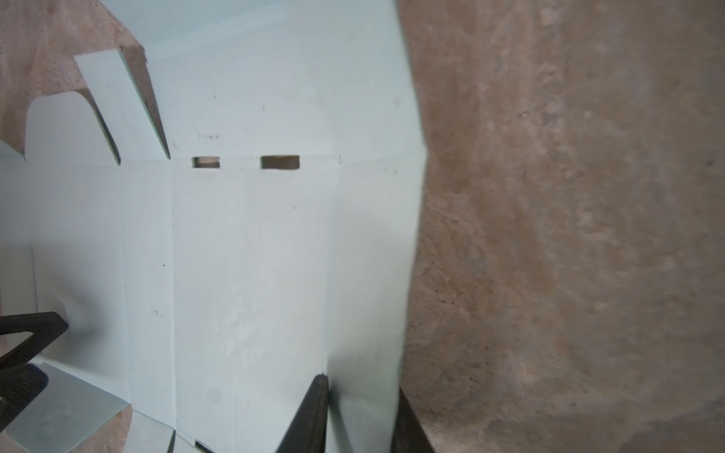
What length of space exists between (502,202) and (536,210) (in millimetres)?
10

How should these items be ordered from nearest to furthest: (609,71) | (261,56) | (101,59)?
(609,71) → (261,56) → (101,59)

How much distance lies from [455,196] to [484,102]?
0.101 feet

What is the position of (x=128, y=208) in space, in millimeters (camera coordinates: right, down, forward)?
(-118, -18, 136)

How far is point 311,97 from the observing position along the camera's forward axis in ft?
0.31

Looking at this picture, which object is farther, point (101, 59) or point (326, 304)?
point (101, 59)

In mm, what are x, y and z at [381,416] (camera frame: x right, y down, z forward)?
(10, 49, 77)

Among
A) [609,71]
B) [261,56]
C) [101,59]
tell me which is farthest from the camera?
[101,59]

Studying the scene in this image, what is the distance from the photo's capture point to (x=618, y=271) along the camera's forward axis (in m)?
0.08

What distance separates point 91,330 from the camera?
161 mm

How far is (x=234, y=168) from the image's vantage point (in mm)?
110

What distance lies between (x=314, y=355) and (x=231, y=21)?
13.1 cm

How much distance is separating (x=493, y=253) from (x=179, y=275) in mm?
142

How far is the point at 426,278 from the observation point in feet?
0.32

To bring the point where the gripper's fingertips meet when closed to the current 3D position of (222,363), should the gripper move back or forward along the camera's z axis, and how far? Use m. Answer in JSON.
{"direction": "forward", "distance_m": 0.030}

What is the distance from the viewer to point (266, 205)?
0.349 feet

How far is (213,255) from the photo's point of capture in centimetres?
11.9

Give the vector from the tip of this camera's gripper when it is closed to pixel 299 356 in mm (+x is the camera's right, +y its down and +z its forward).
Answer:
(-20, -5, 16)

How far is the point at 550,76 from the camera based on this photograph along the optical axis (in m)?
0.08

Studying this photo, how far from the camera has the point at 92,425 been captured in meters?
0.16

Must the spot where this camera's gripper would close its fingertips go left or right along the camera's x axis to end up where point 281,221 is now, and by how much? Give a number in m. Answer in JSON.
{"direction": "left", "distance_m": 0.027}

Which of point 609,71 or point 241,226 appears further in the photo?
point 241,226

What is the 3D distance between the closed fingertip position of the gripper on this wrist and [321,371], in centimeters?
1.8

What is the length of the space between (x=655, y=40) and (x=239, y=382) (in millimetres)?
187

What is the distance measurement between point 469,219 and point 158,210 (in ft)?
0.47

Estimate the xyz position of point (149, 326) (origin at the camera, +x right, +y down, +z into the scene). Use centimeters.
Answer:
(-11.0, 4.2, 14.1)

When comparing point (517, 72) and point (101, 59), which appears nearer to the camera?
point (517, 72)
